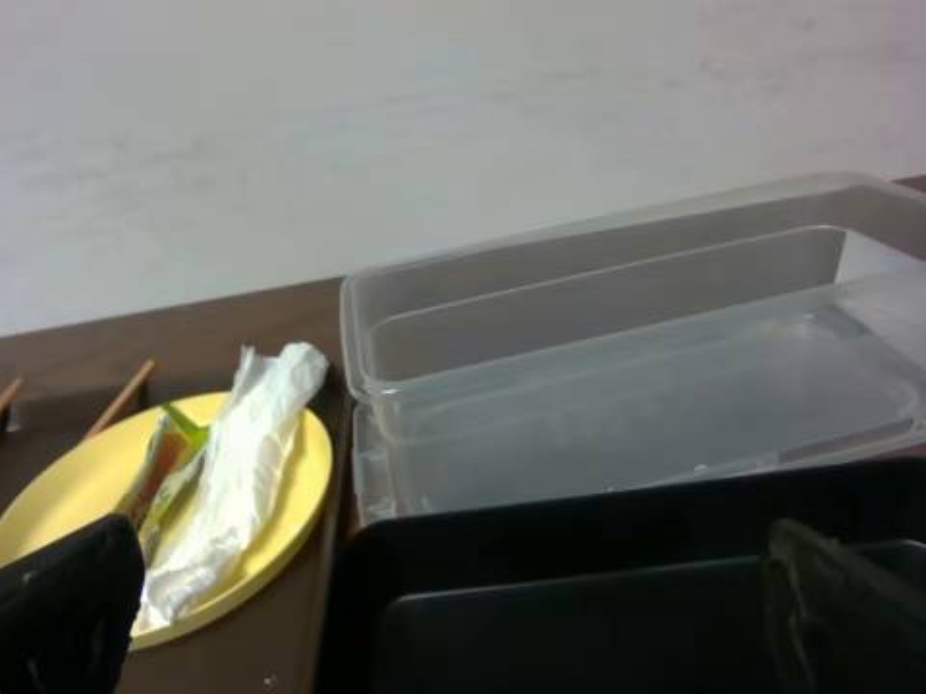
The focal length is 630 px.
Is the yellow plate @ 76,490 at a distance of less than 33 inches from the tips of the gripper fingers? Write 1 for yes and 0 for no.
1
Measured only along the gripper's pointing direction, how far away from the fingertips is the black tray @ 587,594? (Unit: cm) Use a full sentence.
Along the tool axis, the black tray @ 587,594 sits beyond the tool tip by 12.6 centimeters.
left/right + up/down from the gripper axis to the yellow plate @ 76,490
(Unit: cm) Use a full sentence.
The sideways and vertical offset from the gripper's axis to the yellow plate @ 76,490 is 21.8 centimeters left and 16.1 centimeters down.
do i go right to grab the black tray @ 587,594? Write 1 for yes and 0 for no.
1
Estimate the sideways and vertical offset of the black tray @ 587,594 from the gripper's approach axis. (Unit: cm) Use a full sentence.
Aligning the claw with the black tray @ 587,594 in gripper coordinates takes 6.1 centimeters right and 13.6 centimeters down.
